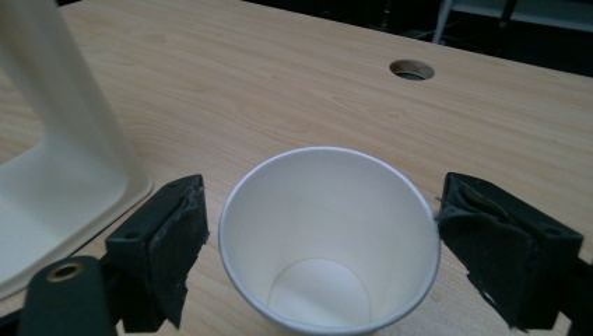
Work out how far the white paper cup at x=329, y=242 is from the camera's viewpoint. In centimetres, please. 14.2 cm.
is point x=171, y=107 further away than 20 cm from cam Yes.
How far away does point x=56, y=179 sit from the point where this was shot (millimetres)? 209 mm.
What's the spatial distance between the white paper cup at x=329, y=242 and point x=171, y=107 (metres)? 0.223 m.
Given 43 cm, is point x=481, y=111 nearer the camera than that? Yes.
